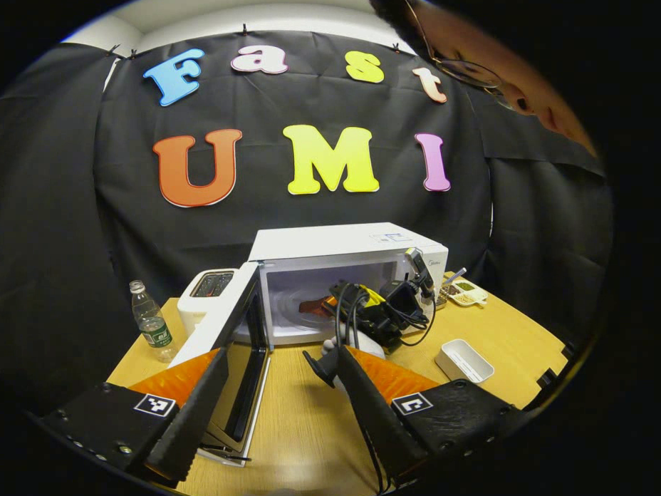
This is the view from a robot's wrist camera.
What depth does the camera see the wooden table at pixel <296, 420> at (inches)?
10.3 in
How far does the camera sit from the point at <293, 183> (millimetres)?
725 mm
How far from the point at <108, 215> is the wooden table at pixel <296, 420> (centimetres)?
84.9 cm
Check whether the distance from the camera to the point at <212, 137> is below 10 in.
no
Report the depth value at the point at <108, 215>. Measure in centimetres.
47.9 cm
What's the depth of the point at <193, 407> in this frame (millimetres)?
60 mm
